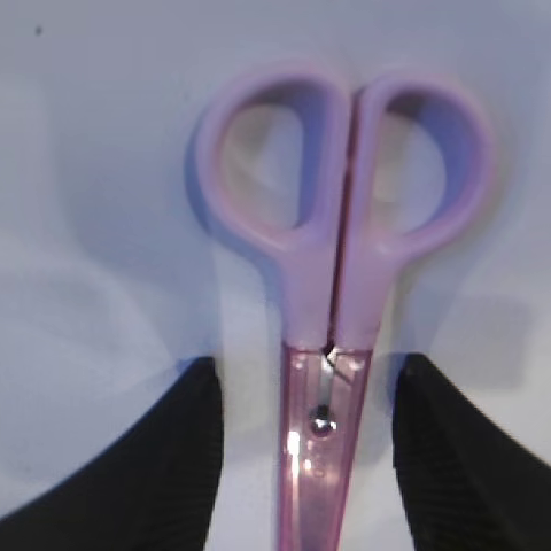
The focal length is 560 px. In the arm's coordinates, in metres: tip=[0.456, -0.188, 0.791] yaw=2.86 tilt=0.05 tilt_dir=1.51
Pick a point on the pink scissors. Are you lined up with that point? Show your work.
Pink scissors: pixel (332, 299)
Spot straight below the gripper: (305, 372)
Gap right in the picture ≈ 0.006 m
Gap up in the picture ≈ 0.019 m
Picture right, in the arm's axes = (cos(yaw), sin(yaw)) = (cos(2.86), sin(2.86)) = (-0.961, 0.278)
Picture up, in the arm's axes = (-sin(yaw), cos(yaw)) = (-0.278, -0.961)
Move = gap right × picture right + gap up × picture up = 0.006 × (-0.961, 0.278) + 0.019 × (-0.278, -0.961) = (-0.011, -0.017) m
Target = tip + move = (0.456, -0.188) + (-0.011, -0.017) = (0.445, -0.205) m
Length of the move = √((-0.011)² + (-0.017)²) = 0.02025 m
Lined up (within 0.02 m)? 0.02025 ≥ 0.02, so no
